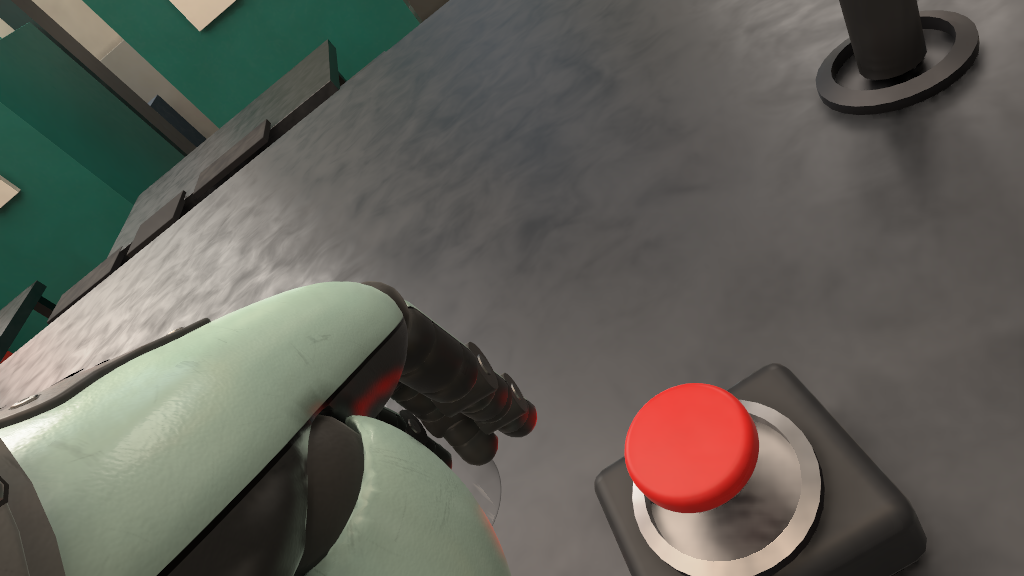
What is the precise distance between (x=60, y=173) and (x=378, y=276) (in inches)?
124.77

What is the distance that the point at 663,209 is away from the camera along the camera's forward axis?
0.520 metres

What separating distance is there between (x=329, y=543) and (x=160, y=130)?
4.641 m

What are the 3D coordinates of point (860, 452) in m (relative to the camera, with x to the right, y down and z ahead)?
(0.150, 0.071, 0.277)

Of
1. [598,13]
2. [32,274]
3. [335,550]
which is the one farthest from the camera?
[32,274]

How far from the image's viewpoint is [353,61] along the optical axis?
3.334m

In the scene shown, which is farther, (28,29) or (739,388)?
(28,29)

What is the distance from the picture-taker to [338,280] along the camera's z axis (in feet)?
2.532

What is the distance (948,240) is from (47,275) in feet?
13.155

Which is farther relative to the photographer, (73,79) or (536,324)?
(73,79)

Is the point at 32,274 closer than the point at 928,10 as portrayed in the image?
No

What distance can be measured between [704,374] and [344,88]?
1126 mm

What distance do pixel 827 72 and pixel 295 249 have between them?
69.8cm

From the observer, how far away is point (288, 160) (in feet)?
3.984

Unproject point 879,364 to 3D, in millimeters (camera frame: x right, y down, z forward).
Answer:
(196, 41, 343)

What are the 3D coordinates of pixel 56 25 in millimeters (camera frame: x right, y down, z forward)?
(-2650, -1527, 3741)

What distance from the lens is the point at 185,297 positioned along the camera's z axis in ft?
3.438

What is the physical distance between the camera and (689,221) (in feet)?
1.623

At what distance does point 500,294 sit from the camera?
1.875 ft

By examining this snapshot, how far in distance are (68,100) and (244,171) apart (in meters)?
2.747

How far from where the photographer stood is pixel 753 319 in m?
0.405

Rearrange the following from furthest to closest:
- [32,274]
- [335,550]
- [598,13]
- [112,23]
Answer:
[32,274], [112,23], [598,13], [335,550]

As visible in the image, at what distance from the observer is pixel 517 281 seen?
570 mm
